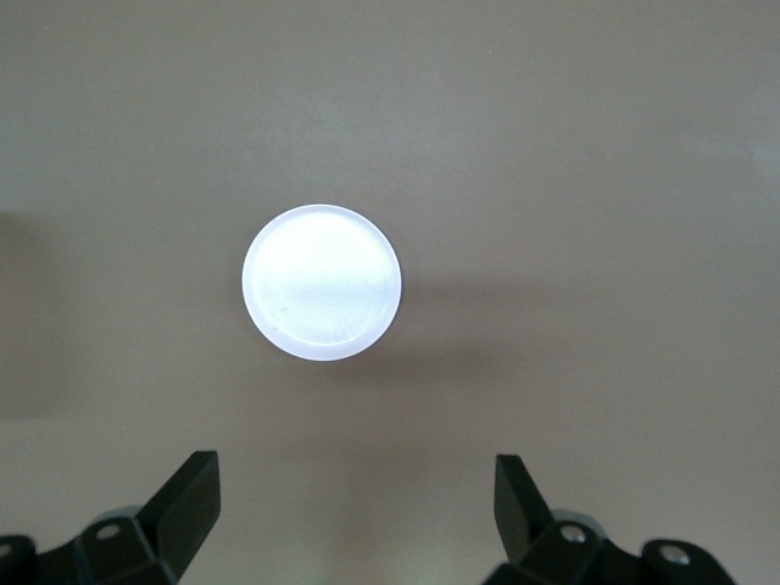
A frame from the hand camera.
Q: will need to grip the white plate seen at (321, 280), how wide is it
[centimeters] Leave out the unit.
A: 18
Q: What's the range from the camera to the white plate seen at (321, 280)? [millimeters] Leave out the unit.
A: 564
